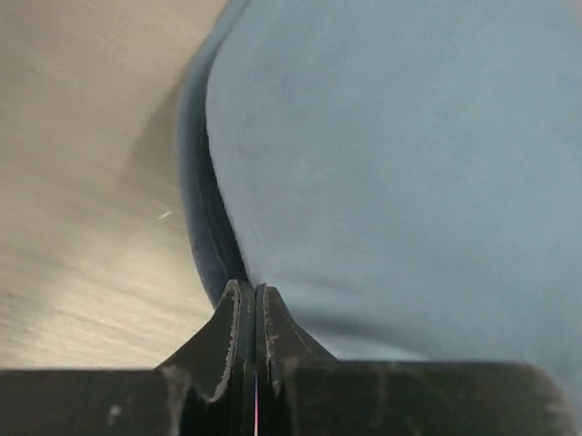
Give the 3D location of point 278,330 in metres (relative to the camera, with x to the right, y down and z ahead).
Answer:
(-0.003, 0.025, 0.099)

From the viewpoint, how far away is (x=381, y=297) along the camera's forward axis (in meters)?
0.374

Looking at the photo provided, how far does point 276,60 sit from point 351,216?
12.8 centimetres

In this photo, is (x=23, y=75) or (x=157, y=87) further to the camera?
(x=157, y=87)

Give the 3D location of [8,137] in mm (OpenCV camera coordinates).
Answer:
(-162, -46, 252)

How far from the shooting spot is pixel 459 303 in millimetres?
420

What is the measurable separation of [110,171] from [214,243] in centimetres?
8.2

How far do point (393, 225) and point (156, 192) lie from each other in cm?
19.2

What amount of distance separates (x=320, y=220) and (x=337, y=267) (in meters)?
0.039

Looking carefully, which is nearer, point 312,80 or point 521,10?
point 312,80

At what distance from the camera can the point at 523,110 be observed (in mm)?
443

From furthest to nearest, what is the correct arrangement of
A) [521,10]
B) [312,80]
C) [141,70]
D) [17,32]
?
[521,10] > [312,80] > [141,70] > [17,32]

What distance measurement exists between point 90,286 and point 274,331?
0.219 m

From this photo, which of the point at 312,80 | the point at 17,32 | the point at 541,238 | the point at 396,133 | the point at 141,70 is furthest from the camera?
the point at 541,238

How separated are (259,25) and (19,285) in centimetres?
22.9

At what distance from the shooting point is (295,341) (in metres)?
0.093

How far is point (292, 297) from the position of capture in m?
0.331

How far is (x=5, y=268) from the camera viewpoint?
254 mm

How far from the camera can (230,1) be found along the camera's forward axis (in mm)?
308

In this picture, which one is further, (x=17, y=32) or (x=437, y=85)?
(x=437, y=85)

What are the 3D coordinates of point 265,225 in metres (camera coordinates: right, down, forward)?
(-0.019, 0.006, 0.322)

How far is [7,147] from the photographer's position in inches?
9.91

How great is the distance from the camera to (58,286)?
0.882 feet
